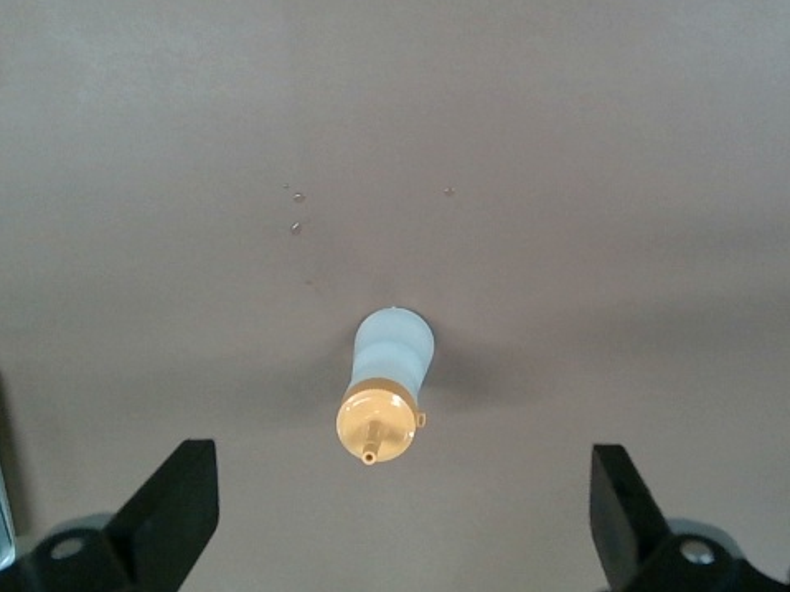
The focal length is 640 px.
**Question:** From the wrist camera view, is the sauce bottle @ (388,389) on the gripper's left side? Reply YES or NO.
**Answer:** YES

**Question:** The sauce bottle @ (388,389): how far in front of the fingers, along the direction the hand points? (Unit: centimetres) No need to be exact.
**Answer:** 25

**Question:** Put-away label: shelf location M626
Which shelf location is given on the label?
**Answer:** The label gives shelf location M626.

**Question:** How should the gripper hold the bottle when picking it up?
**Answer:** Gently around the body, without squeezing hard.

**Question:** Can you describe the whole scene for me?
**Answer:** A light blue squeeze bottle with a yellow-orange cap sits on a plain greyish surface, with a few small droplets beyond it. Two black gripper fingers reach in from the bottom corners. Part of another shiny object shows at the left edge.

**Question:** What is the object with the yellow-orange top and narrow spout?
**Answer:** It is a light blue squeeze bottle, like one used for sauce.

